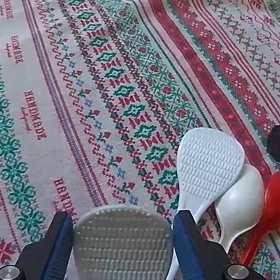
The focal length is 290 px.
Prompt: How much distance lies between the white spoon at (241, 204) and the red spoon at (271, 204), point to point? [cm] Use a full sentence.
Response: The vector from the white spoon at (241, 204) to the red spoon at (271, 204) has a length of 2.6 cm.

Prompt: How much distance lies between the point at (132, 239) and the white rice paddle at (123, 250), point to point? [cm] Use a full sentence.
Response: The vector from the point at (132, 239) to the white rice paddle at (123, 250) has a length of 0.6 cm.

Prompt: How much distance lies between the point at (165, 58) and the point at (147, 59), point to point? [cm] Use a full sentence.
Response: The vector from the point at (165, 58) to the point at (147, 59) has a length of 1.6 cm.

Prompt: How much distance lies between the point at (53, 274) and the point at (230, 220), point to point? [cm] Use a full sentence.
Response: The vector from the point at (53, 274) to the point at (230, 220) has a length of 12.4 cm.

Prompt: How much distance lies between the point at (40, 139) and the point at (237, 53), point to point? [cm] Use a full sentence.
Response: The vector from the point at (40, 139) to the point at (237, 53) has a length of 18.9 cm.

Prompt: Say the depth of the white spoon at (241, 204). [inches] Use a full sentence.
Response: The white spoon at (241, 204) is at a depth of 6.8 in.

